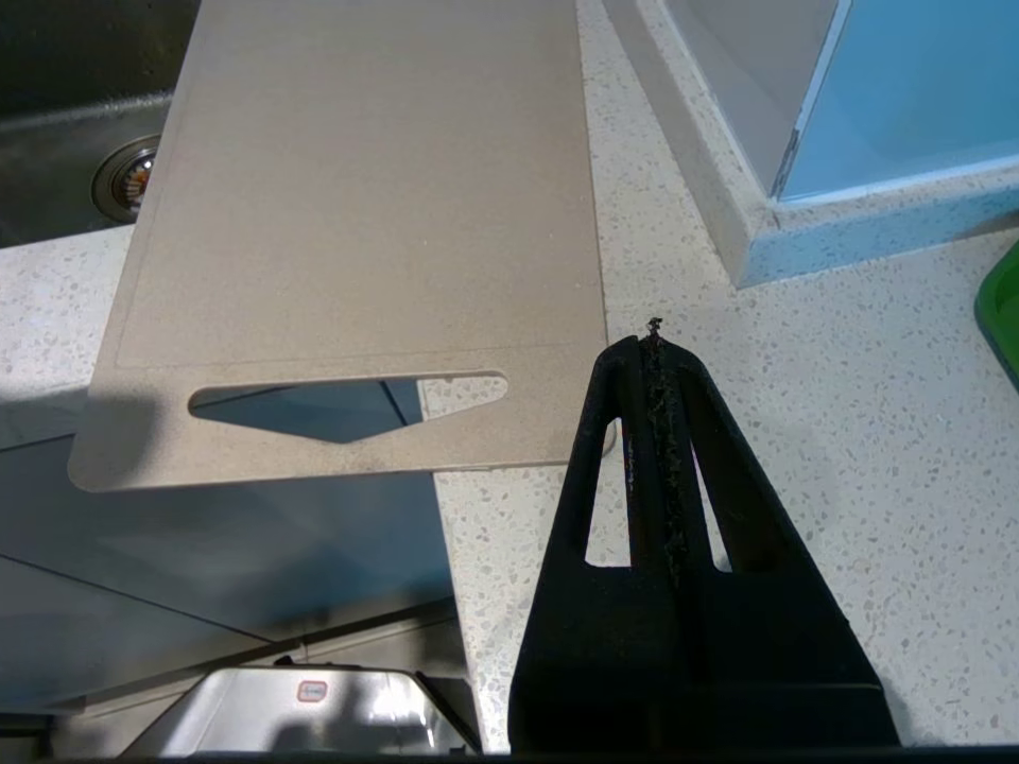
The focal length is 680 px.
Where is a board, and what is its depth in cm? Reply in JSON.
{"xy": [366, 212], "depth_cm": 37.5}
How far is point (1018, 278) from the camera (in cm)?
35.7
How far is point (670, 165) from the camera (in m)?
0.40
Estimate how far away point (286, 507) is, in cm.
53.8
